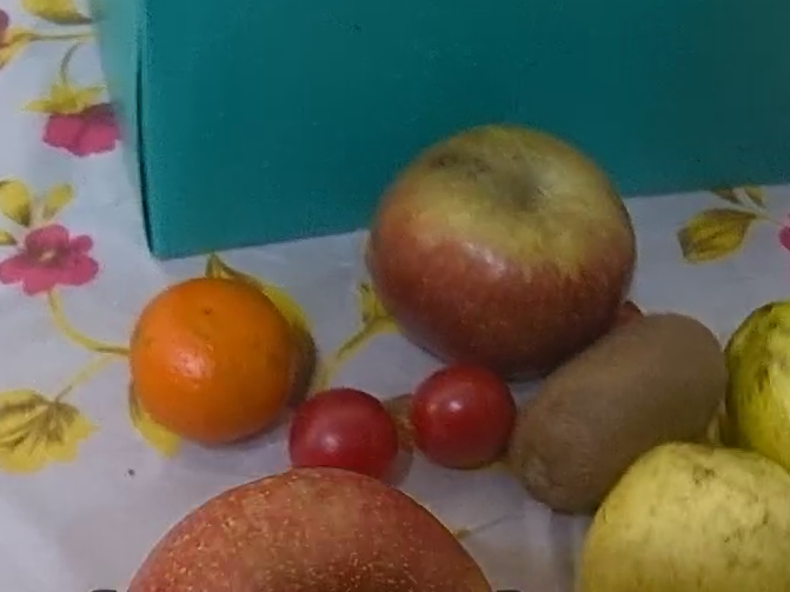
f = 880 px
Q1. If the red-green apple at pixel (x=503, y=248) drifted to the left in the image and the mandarin at pixel (x=218, y=360) didn't move, would the two get closer horizontally?
A1. yes

Q2. If the kiwi at pixel (x=618, y=407) were knocked directly away from the mandarin at pixel (x=218, y=360), would it slide toward the right or left edge of the picture?
A2. right

